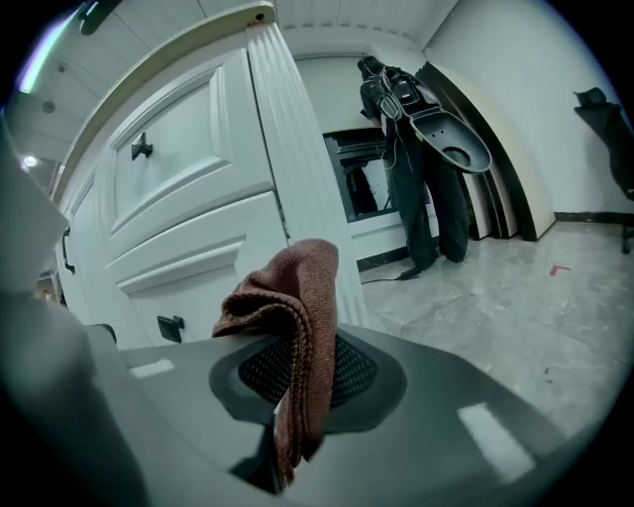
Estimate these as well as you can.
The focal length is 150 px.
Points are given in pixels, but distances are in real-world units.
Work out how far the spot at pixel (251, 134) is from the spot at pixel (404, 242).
1.208 meters
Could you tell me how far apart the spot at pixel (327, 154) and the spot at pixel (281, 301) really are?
0.116 meters
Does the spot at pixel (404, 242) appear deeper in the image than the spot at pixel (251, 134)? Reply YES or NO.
YES
